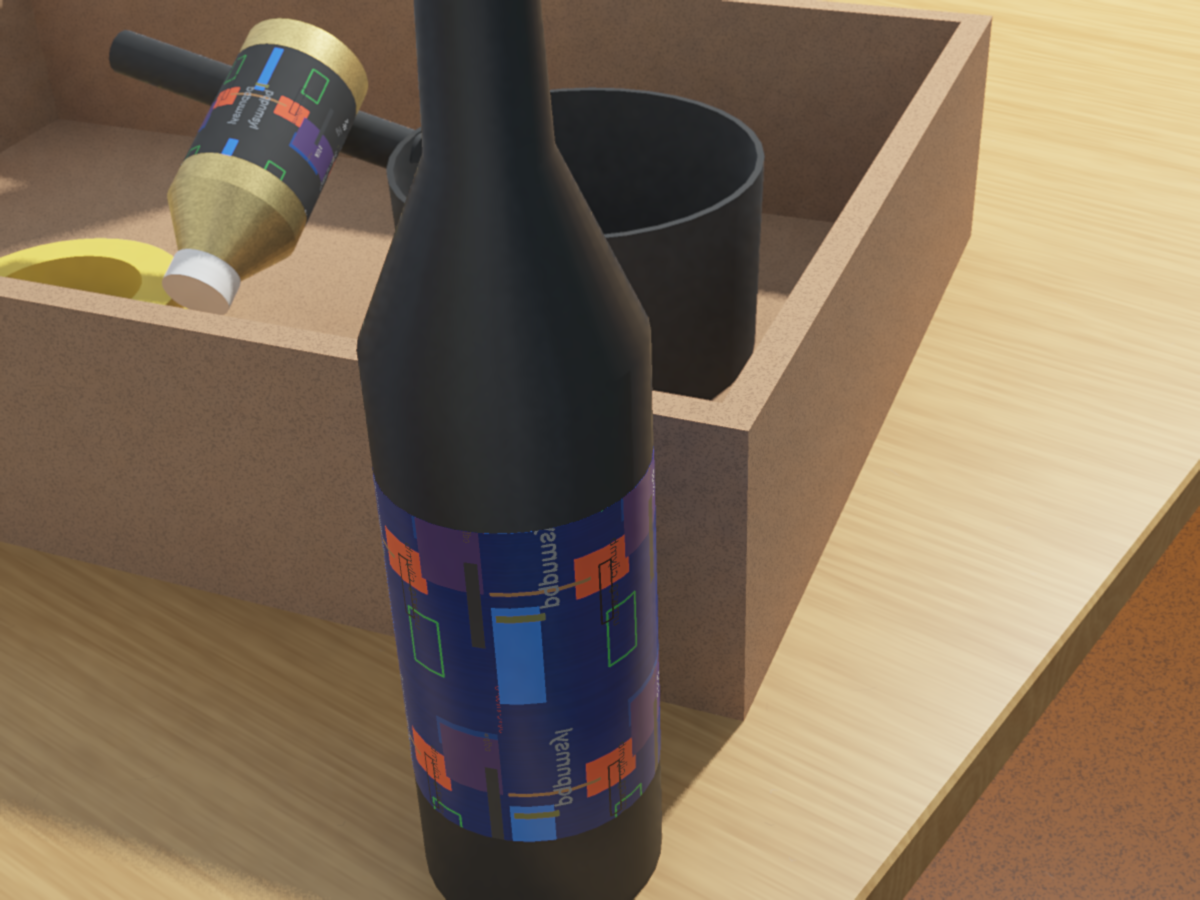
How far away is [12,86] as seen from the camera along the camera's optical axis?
101.0 cm

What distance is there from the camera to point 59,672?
601mm

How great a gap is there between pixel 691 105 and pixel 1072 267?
21.8 cm

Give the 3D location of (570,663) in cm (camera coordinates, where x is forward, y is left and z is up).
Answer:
(43.6, 0.8, -5.7)

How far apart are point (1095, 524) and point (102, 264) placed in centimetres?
50.2

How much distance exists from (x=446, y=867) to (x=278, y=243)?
12.30 inches

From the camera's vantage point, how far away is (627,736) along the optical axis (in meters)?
0.46

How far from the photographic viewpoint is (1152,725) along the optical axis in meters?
1.81

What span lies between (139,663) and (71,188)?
1.475 feet

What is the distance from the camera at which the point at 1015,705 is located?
0.57 meters

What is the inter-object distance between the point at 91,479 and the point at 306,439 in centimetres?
10.9

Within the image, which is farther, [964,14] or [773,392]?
[964,14]

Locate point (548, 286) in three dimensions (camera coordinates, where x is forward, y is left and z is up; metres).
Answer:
(0.387, 0.012, 0.039)

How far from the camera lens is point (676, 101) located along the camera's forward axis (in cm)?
79.0

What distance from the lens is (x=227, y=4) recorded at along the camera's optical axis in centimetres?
95.8

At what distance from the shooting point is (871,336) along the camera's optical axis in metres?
0.66

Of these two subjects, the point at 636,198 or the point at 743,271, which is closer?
the point at 743,271

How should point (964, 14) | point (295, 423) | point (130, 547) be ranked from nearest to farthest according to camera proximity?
point (295, 423) < point (130, 547) < point (964, 14)

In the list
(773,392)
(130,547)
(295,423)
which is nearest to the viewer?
(773,392)

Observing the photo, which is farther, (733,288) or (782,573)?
(733,288)

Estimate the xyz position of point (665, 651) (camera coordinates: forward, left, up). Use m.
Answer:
(0.562, -0.023, -0.070)

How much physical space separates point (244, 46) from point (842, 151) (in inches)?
12.47

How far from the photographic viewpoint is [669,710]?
57.1 centimetres
